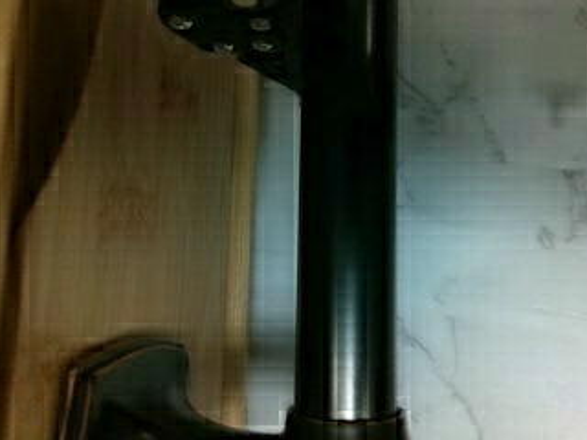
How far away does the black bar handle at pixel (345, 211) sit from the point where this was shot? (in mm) 110 mm.
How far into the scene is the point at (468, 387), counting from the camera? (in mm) 191 mm.
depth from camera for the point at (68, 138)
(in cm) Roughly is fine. 11 cm.
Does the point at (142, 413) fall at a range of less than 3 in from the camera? No.
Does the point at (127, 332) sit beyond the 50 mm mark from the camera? Yes.
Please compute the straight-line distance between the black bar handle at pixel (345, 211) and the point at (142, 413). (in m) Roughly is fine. 0.06 m.
